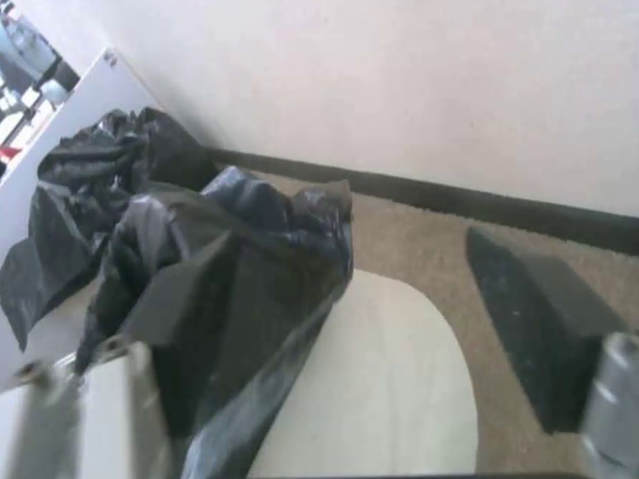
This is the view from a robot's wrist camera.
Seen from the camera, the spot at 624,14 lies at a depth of 31.6 centimetres.
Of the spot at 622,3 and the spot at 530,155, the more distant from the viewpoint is the spot at 530,155.
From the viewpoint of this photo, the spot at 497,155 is 52.9 centimetres away.
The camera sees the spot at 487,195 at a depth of 59.8 centimetres.
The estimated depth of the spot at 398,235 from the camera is 72.9 centimetres.
